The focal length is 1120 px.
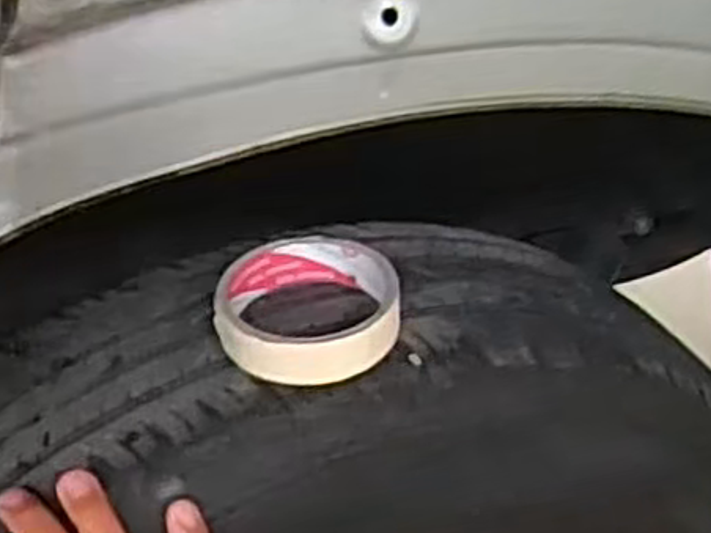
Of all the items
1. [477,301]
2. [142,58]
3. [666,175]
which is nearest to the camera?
[142,58]

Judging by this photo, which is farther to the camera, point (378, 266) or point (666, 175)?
point (666, 175)

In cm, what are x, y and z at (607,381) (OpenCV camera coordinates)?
(13.2, 6.0, 57.1)

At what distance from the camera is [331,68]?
0.416 metres

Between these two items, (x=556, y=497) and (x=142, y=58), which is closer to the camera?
(x=142, y=58)

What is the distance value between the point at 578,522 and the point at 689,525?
0.279 ft

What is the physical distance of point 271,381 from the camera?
52.5 centimetres

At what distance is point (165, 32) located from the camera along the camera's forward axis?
0.387 metres

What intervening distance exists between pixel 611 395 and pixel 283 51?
0.276m

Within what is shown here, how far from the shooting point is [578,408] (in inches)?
22.48

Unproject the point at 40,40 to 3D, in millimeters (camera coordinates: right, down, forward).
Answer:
(-100, -72, 376)

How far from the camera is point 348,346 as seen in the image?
0.526 metres

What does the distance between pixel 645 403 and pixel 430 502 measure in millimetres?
136

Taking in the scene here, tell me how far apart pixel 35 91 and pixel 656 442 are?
383 millimetres

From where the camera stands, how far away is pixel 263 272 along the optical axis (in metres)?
0.572

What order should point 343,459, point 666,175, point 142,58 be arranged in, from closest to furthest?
point 142,58
point 343,459
point 666,175

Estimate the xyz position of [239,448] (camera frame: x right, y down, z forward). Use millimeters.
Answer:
(-51, 83, 511)

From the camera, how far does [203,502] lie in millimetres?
506

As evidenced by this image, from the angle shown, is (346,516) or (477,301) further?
(477,301)

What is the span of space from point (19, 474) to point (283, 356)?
0.130 meters

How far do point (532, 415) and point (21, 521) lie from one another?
0.245 m

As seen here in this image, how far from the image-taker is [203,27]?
1.279ft

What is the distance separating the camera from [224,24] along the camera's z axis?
0.391 m
